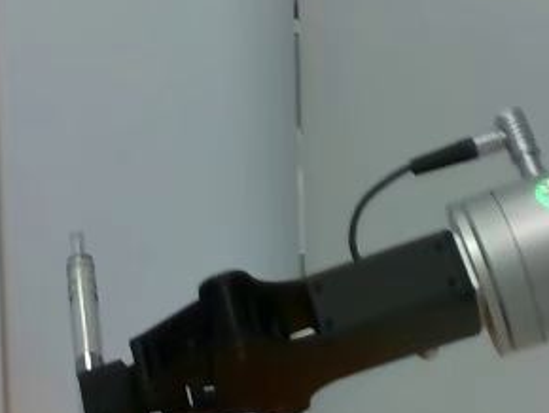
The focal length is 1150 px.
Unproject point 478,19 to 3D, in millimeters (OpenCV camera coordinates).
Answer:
(152, -139, 881)

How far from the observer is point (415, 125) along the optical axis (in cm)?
90.9

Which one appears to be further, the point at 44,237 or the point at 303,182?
the point at 303,182

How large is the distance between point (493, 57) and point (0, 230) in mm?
432

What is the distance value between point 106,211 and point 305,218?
290 mm

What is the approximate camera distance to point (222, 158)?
32.61 inches

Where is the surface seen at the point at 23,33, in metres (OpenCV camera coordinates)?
(-0.134, -0.093, 0.618)

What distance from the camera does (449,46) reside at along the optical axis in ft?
2.924

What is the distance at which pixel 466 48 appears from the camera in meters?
0.887

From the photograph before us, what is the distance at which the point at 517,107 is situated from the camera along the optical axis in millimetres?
875

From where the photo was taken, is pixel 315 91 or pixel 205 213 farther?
pixel 315 91

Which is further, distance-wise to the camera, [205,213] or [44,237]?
[205,213]

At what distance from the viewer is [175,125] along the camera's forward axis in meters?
0.766

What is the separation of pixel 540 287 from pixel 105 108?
0.373 meters

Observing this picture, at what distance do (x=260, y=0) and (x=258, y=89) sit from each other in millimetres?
67

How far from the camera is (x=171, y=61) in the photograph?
75.9cm

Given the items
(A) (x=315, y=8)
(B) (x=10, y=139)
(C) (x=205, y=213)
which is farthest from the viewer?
(A) (x=315, y=8)

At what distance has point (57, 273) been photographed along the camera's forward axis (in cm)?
64.5

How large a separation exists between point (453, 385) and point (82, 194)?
0.383 m

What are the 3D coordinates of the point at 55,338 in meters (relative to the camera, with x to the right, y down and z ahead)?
(-0.123, 0.074, 0.643)

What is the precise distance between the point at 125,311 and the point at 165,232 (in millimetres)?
70

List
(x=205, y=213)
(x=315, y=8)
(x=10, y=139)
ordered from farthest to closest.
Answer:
1. (x=315, y=8)
2. (x=205, y=213)
3. (x=10, y=139)

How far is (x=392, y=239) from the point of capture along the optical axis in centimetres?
92.5
